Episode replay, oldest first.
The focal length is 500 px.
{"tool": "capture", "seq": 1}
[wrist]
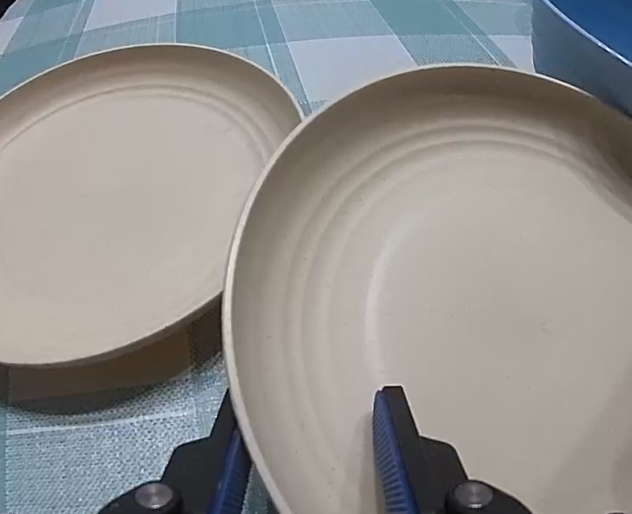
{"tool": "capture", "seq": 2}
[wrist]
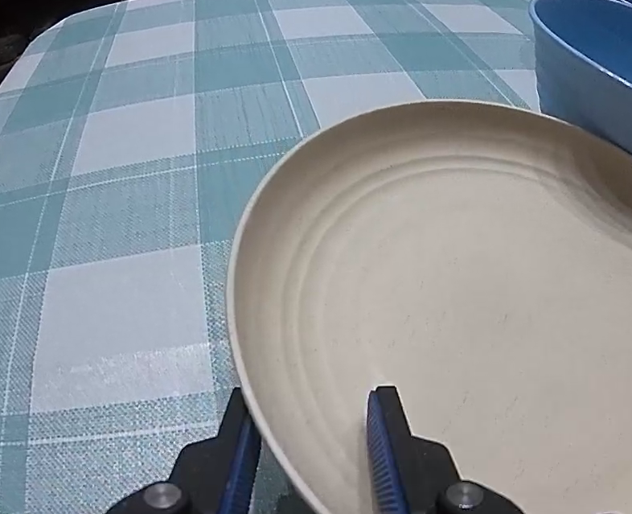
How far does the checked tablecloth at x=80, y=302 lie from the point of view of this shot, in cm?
Approximately 20.0 centimeters.
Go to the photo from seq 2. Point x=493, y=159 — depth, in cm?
I'd estimate 20.3 centimeters.
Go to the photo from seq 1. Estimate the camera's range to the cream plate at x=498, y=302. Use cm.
I'd say 15.4 centimeters.
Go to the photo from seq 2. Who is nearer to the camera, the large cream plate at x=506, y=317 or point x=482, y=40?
I'd say the large cream plate at x=506, y=317.
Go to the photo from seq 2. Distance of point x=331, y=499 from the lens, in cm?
It's about 10.5 centimeters away.
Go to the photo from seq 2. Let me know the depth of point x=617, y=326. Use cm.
It's roughly 16.0 centimeters from the lens.
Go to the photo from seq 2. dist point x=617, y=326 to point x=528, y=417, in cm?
Around 5.7 centimeters, point to point.
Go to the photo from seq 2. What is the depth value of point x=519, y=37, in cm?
Somewhere near 40.1 centimeters.
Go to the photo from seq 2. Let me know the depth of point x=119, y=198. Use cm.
Its depth is about 24.6 centimeters.
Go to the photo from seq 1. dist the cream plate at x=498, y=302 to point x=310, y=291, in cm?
It comes to 6.3 centimeters.
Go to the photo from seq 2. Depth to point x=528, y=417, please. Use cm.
It's roughly 13.9 centimeters from the lens.
